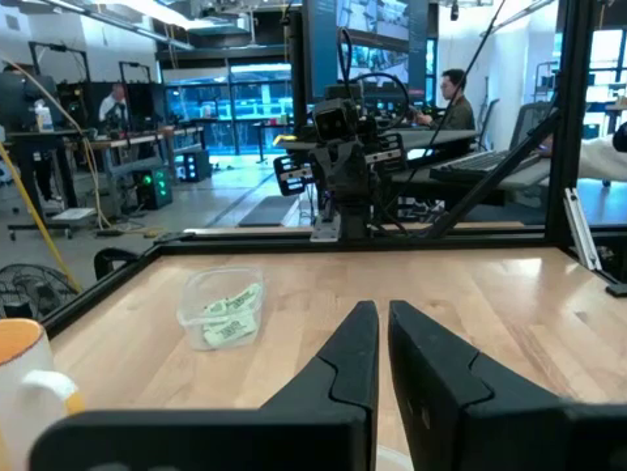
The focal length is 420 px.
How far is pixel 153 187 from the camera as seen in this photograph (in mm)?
4756

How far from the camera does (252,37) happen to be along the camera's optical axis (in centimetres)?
530.2

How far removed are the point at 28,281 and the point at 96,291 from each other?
49.62 inches

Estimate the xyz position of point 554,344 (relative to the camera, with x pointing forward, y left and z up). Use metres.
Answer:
(0.422, -0.251, -0.114)

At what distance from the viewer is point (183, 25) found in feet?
17.28

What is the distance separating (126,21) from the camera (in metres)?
5.21

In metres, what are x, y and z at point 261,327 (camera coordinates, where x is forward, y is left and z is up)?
(0.505, 0.061, -0.109)

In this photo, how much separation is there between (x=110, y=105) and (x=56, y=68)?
0.89 metres

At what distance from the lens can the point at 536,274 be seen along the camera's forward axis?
60.2 cm

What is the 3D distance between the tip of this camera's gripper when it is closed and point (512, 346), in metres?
0.39

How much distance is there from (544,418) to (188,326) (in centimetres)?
45.7

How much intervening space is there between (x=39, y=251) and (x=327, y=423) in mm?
4340

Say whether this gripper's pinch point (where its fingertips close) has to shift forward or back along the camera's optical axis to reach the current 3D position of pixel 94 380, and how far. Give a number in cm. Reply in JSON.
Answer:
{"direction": "forward", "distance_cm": 31.7}

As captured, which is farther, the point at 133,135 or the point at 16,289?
the point at 133,135

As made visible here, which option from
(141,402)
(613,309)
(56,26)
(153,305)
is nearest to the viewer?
(141,402)

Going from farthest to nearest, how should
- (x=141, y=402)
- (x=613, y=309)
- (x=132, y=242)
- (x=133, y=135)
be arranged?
(x=133, y=135) > (x=132, y=242) > (x=613, y=309) > (x=141, y=402)

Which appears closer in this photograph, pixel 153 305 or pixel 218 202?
pixel 153 305

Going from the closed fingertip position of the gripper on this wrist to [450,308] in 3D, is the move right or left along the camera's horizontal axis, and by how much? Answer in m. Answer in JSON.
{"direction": "right", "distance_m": 0.155}

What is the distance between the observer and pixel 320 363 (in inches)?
2.86

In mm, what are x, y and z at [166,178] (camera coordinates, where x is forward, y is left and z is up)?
(4855, 1643, 638)

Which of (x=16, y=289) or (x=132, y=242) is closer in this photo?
(x=16, y=289)

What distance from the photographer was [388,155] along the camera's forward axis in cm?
58.4

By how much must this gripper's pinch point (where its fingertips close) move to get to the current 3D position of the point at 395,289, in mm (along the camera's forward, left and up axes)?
(475, -97, -55)

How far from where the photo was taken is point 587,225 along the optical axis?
0.65 metres

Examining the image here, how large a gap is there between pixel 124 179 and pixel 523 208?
14.987 ft

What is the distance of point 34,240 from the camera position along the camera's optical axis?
4061 mm

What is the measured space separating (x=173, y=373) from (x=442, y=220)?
501 millimetres
